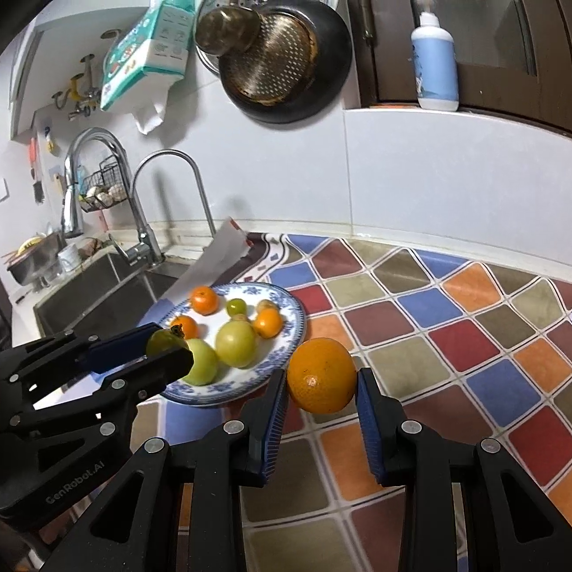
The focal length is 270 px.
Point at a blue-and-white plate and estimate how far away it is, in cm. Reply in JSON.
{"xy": [233, 382], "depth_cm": 26.1}
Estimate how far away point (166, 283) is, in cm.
51.3
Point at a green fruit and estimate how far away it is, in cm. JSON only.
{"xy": [203, 370], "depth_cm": 25.3}
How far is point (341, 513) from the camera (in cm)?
15.8
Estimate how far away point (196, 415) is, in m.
0.238
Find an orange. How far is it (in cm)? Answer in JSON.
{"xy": [321, 376], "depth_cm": 10.7}
